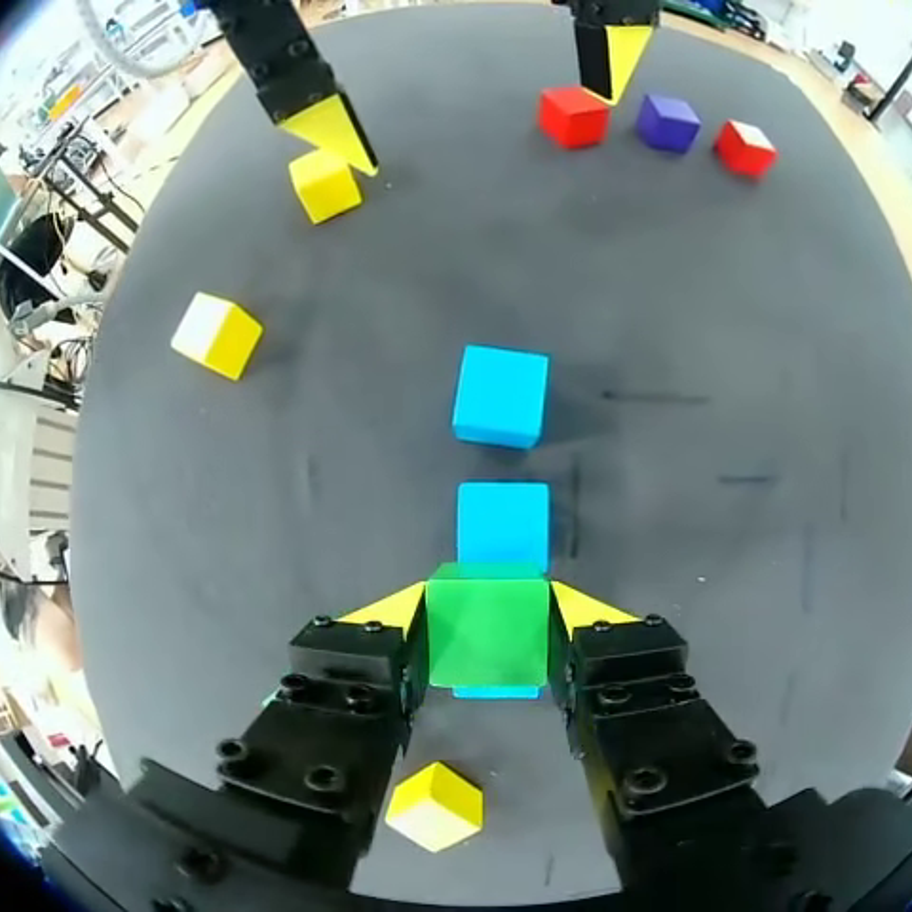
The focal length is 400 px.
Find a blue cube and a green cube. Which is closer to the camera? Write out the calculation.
Blue cube: pixel (500, 388), depth ≈ 13.8 cm
Green cube: pixel (487, 608), depth ≈ 9.0 cm
Depths: 9.0 < 13.8
Closer to the camera: green cube
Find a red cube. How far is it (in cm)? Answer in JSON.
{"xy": [572, 114], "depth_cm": 16.8}
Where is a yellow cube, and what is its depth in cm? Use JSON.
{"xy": [217, 333], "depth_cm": 14.1}
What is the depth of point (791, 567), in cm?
15.7
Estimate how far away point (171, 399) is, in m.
0.165
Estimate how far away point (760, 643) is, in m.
0.150
